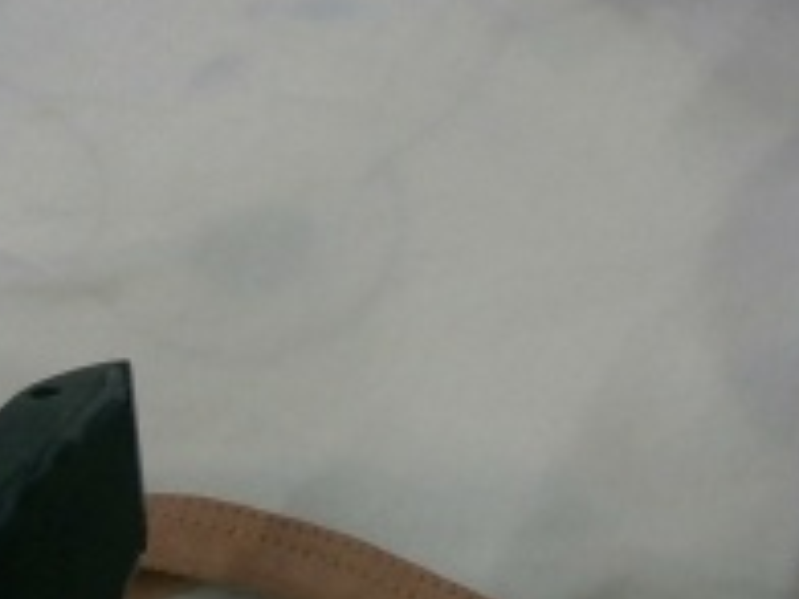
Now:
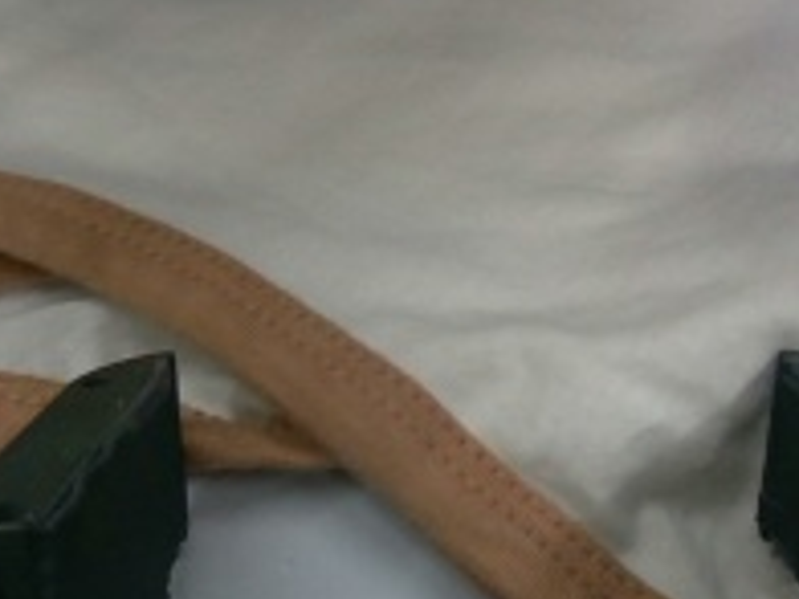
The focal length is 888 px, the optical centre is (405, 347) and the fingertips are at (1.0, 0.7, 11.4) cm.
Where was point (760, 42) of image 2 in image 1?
[738, 225]
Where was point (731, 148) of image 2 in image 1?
[742, 341]
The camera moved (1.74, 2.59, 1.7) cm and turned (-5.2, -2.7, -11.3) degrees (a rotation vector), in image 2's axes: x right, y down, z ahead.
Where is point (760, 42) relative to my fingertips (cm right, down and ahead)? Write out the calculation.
Same point in image 1: (738, 225)
Lens distortion: small
Without the rotation = (738, 225) rotated by (5.2, 2.7, 11.3) degrees = (818, 214)
Disparity in y = 214 - 42 = 172 px
Pixels from centre = 214 - 347 = -133 px
Depth = (focal length * move down - pixels from centre * move ahead) / disparity = (888 * 2.59 - (-133) * 1.7) / 172 = (2299.92 - (-226.1)) / 172 = 2526.02 / 172 = 14.7 cm
Right of the camera = (x - centre x) * depth / focal length = (760 - 405) * 14.7 / 888 = 5.9 cm
Down from the camera = (y - centre y) * depth / focal length = (42 - 347) * 14.7 / 888 = -5.0 cm
From the fingertips = (right, down, depth) - fingertips = (5.9, -5.0, 14.7) - (1.0, 0.7, 11.4) = (4.9, -5.7, 3.3) cm
Is that point where the fingertips would close? no
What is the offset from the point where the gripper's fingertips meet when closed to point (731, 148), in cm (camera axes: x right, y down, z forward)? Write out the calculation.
Same point in image 1: (742, 341)
Lens distortion: small
Without the rotation = (742, 341) rotated by (5.2, 2.7, 11.3) degrees = (794, 332)
Disparity in y = 332 - 148 = 184 px
Pixels from centre = 332 - 347 = -15 px
Depth = (focal length * move down - pixels from centre * move ahead) / disparity = (888 * 2.59 - (-15) * 1.7) / 184 = (2299.92 - (-25.5)) / 184 = 2325.42 / 184 = 12.6 cm
Right of the camera = (x - centre x) * depth / focal length = (731 - 405) * 12.6 / 888 = 4.6 cm
Down from the camera = (y - centre y) * depth / focal length = (148 - 347) * 12.6 / 888 = -2.8 cm
From the fingertips = (right, down, depth) - fingertips = (4.6, -2.8, 12.6) - (1.0, 0.7, 11.4) = (3.6, -3.5, 1.2) cm
Is that point where the fingertips would close? no
